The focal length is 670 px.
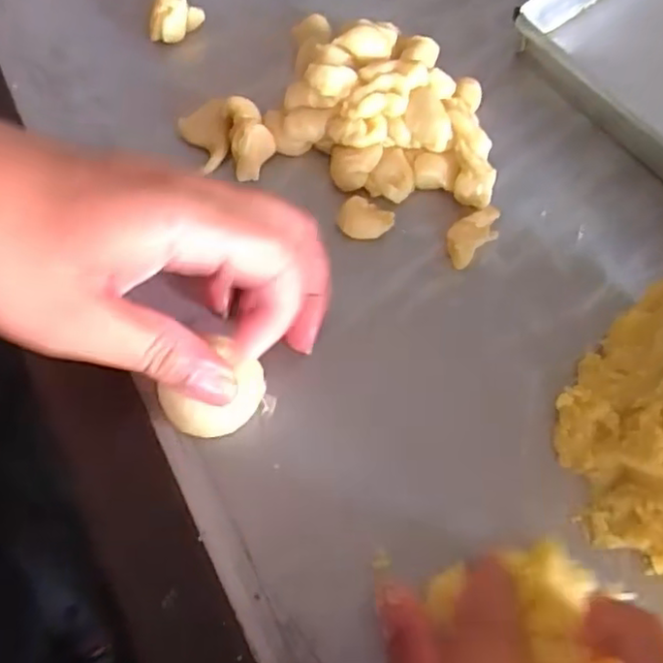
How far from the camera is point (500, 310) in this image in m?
0.30

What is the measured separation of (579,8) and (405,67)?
0.438 ft

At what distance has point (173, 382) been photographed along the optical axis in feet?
0.80

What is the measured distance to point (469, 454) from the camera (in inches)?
10.72

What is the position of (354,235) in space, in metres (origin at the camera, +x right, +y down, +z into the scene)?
(0.010, -0.044, 0.304)

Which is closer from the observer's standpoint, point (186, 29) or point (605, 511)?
point (605, 511)

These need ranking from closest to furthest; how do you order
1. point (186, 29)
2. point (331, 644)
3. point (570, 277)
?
point (331, 644) → point (570, 277) → point (186, 29)

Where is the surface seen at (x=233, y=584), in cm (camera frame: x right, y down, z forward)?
(-3.6, 9.2, 24.2)

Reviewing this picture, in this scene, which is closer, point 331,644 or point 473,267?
point 331,644

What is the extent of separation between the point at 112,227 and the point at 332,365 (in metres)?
0.11

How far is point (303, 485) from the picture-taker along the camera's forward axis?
0.857 ft

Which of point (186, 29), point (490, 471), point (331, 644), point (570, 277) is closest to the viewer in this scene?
point (331, 644)

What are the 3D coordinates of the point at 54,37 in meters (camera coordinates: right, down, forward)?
(-0.147, -0.156, 0.354)

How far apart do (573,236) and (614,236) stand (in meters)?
0.02

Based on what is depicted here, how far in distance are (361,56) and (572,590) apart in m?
0.25

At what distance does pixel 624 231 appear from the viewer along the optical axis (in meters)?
0.31

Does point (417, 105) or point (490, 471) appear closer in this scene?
point (490, 471)

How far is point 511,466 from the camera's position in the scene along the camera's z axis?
26.8 cm

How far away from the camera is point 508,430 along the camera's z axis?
0.28 m

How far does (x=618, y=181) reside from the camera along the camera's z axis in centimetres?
32.6

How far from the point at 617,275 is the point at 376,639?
0.621ft

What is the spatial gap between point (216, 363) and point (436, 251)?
4.82 inches

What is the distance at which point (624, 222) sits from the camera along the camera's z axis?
0.32 metres
